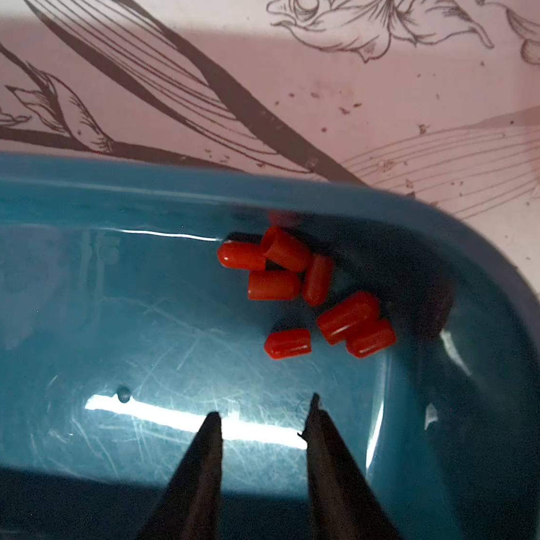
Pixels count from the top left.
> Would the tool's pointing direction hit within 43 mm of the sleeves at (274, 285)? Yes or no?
yes
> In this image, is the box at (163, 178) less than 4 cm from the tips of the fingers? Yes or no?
no
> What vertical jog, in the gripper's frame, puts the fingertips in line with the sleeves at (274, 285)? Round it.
up: 0.02 m
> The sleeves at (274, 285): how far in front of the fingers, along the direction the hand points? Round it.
0.04 m
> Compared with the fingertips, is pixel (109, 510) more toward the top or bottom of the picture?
bottom
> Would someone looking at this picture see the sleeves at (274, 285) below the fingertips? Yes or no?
no
